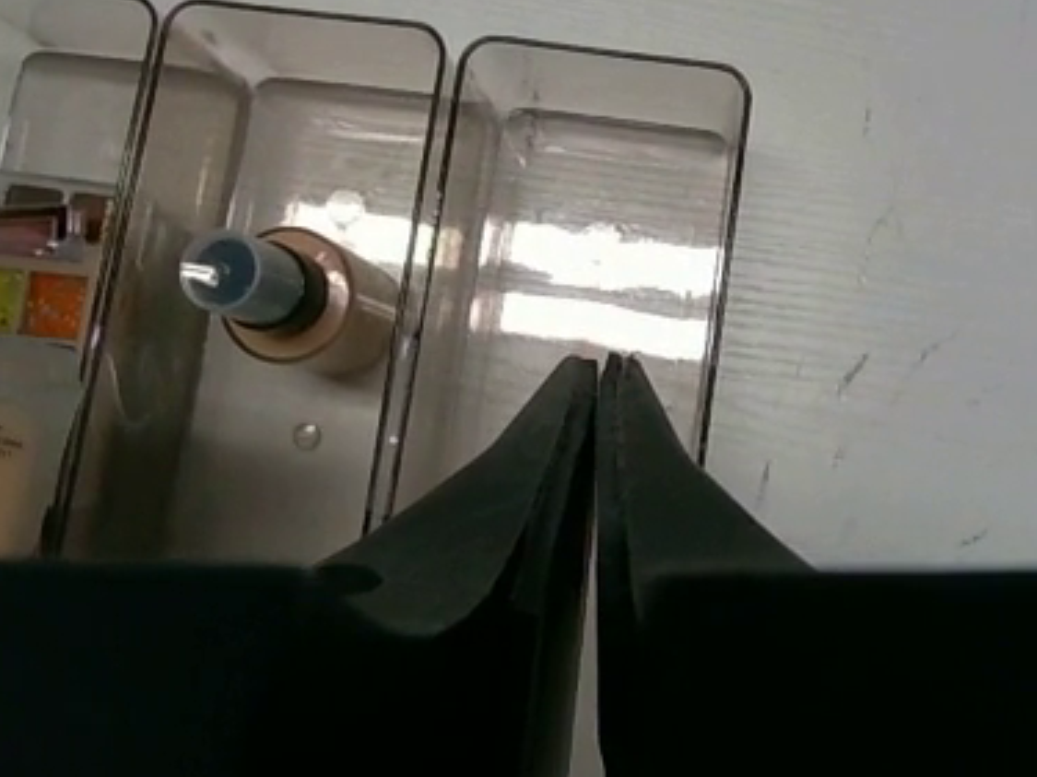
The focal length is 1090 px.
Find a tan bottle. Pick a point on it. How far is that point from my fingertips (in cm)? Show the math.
Where the fingertips would meet: at (599, 385), depth ≈ 14.9 cm
Tan bottle: at (297, 302), depth ≈ 27.4 cm
Forward = object depth - fingertip depth = 27.4 - 14.9 = 12.5 cm
Right of the fingertips ≈ -8.2 cm
Down from the fingertips ≈ -0.7 cm
Straight-line distance = √(forward² + right² + down²) = √(12.5² + (-8.2)² + (-0.7)²) = 15.0 cm
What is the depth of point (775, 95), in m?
0.346
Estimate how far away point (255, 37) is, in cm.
31.1
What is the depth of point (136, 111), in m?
0.283
